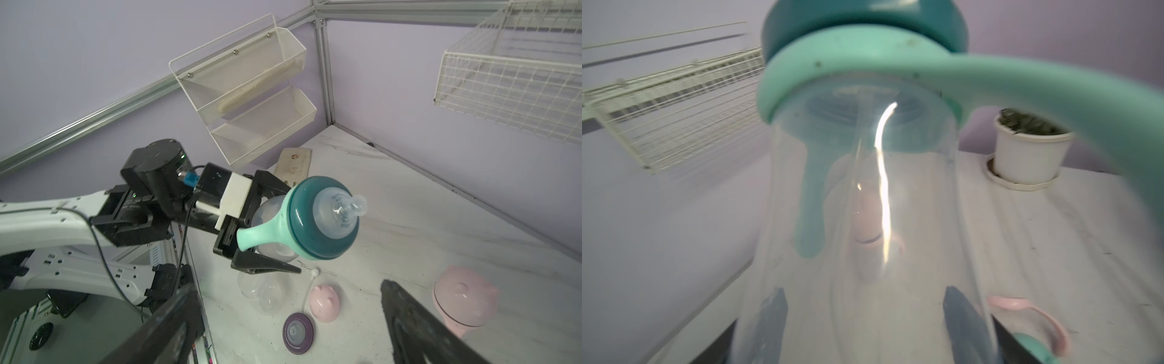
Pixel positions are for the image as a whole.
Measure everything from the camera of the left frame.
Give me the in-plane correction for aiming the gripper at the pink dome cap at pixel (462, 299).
Shift it 23.5 cm to the right and 17.3 cm down.
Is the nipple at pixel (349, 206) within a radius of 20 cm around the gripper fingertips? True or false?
True
